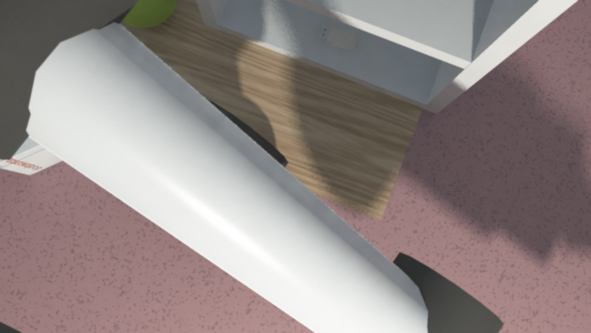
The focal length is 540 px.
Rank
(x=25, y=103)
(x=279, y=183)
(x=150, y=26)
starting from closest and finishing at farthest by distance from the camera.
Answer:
(x=25, y=103), (x=279, y=183), (x=150, y=26)

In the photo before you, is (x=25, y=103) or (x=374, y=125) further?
(x=374, y=125)

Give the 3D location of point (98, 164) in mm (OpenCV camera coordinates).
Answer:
(-94, -1, 258)

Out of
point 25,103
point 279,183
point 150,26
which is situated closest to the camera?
point 25,103

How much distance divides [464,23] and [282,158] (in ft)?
0.614

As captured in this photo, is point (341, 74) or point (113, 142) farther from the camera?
point (341, 74)

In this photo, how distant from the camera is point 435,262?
58.1 centimetres

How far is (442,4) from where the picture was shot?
450 mm

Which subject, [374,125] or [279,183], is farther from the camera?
[374,125]

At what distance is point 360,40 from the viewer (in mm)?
593

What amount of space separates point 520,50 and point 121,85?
0.504 m

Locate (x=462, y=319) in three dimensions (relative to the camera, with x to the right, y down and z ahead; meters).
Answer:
(0.115, 0.106, 0.374)

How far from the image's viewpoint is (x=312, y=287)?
0.320 meters

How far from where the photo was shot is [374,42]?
593 millimetres

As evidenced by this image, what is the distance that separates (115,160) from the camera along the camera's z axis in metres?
0.256

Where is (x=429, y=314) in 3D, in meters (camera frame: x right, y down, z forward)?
(0.093, 0.102, 0.376)

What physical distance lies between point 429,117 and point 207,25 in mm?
268

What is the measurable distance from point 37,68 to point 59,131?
3.0 cm

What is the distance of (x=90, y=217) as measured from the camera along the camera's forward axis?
1.903 ft

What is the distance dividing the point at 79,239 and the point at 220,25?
0.275 metres

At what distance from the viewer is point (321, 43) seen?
591 millimetres

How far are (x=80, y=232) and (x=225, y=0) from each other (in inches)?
11.59

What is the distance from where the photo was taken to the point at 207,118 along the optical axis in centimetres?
27.9
